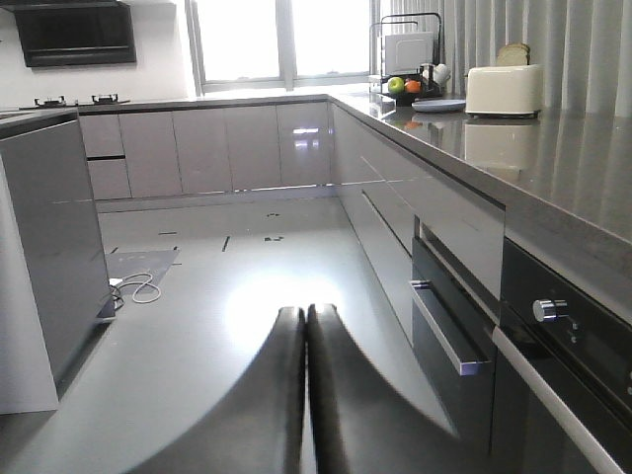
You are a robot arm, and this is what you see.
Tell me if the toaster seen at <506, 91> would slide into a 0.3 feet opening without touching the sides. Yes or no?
no

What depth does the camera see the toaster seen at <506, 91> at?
5.0 feet

